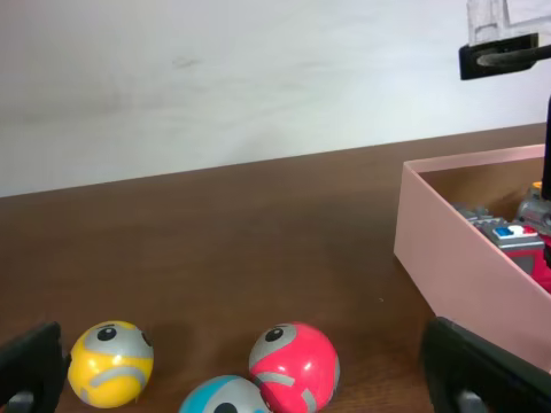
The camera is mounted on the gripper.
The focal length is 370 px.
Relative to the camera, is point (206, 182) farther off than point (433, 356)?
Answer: Yes.
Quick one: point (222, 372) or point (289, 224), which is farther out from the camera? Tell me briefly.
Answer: Point (289, 224), by depth.
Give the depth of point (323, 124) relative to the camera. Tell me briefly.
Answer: The camera is 24.5 in from point (323, 124).
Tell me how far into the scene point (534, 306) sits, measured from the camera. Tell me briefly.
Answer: I'd say 8.0 in.
